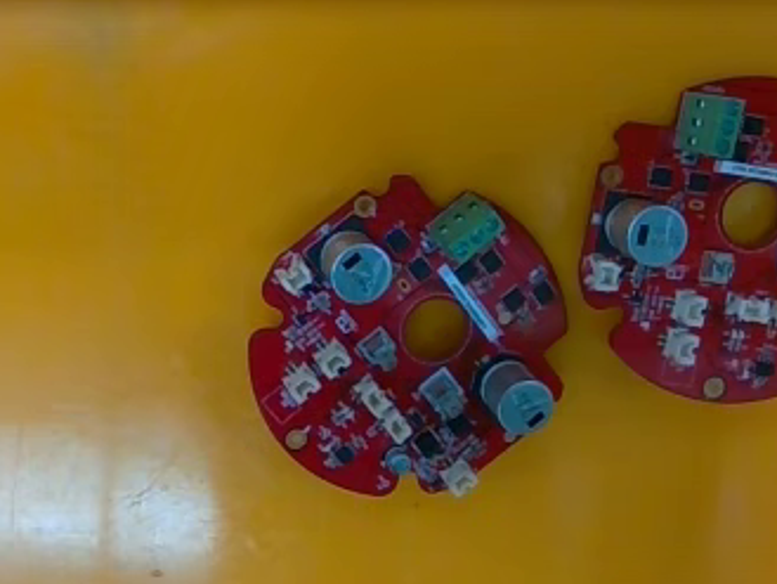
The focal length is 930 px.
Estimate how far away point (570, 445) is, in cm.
28.3
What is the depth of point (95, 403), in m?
0.28
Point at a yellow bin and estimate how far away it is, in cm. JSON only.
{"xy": [12, 117], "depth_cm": 24.7}
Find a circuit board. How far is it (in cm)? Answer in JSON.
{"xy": [338, 379], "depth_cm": 25.8}
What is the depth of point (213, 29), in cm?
24.0
